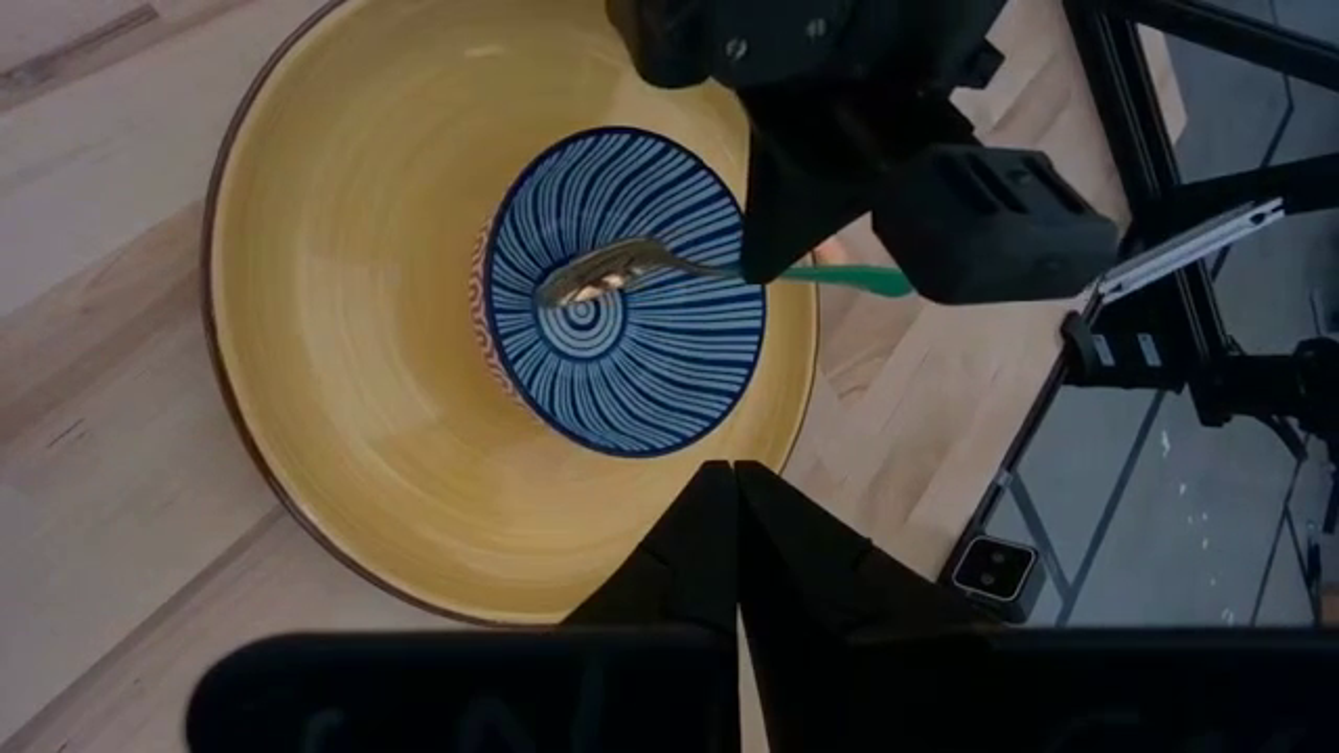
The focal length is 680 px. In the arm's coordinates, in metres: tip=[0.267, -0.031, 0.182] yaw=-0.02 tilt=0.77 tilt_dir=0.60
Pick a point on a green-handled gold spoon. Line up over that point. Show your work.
Green-handled gold spoon: pixel (626, 266)
Going straight down, the gripper lands at: (402, 459)
Offset right in the image ≈ 0.082 m
Offset up in the image ≈ 0.080 m
Image right, in the arm's axes = (cos(yaw), sin(yaw)) = (cos(-0.02), sin(-0.02)) = (1.000, -0.020)
Image up, in the arm's axes = (-sin(yaw), cos(yaw)) = (0.020, 1.000)
Move = offset right × image right + offset up × image up = 0.082 × (1.000, -0.020) + 0.080 × (0.020, 1.000) = (0.084, 0.078) m
Goal = tip + move = (0.267, -0.031) + (0.084, 0.078) = (0.351, 0.047) m
Length of the move = √(0.084² + 0.078²) = 0.115 m
Lined up already (within 0.02 m)? 0.115 ≥ 0.02, so no
